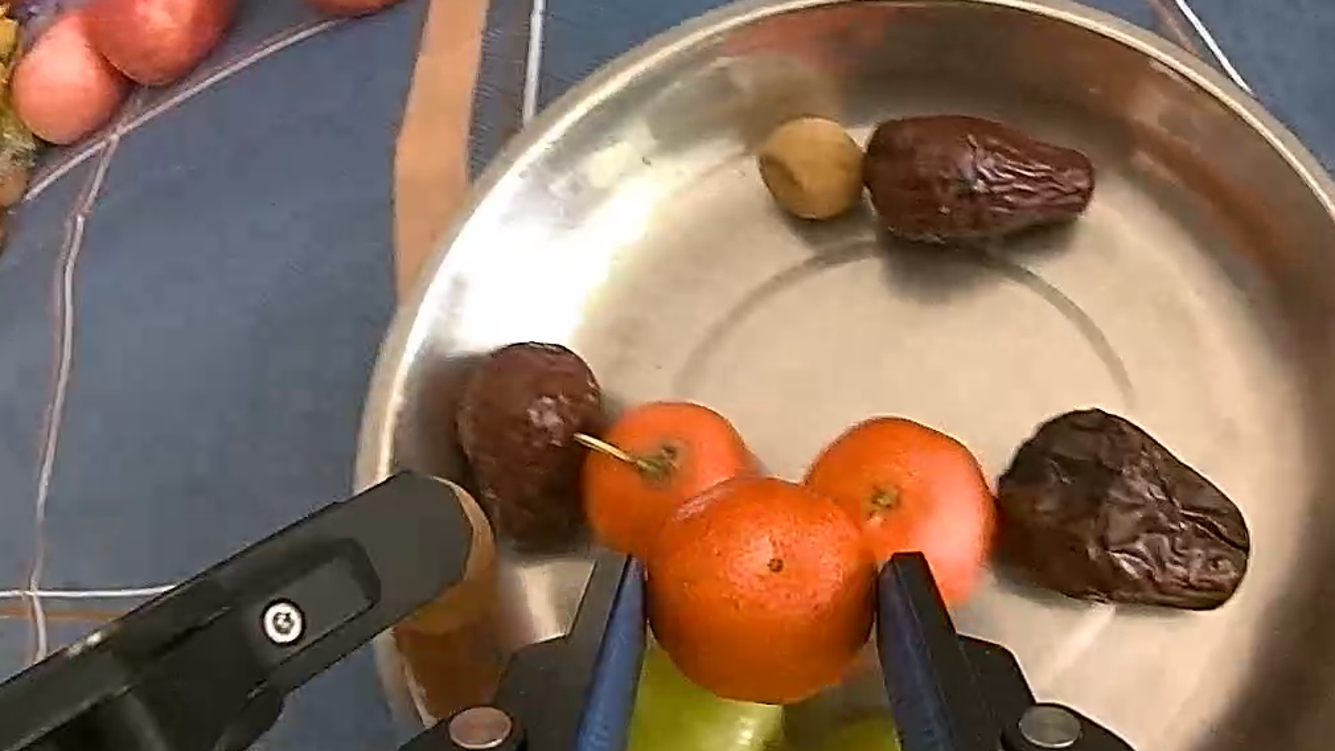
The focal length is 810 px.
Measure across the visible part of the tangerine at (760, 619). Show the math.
Actual size ≈ 3.6 cm
Edge pixels: (760, 475), (760, 704)
Apparent size = 704 − 475 = 229 px
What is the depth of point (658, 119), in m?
0.198
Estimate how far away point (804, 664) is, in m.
0.117
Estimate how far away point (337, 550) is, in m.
0.098
